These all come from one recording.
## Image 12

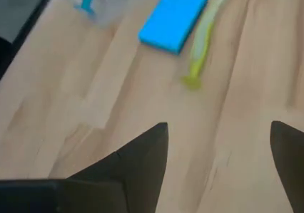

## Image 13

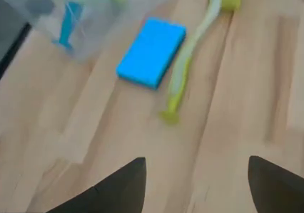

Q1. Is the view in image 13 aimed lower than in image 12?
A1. no

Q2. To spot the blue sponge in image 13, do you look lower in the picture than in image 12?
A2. yes

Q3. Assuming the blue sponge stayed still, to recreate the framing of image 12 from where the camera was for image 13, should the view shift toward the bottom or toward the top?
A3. toward the bottom

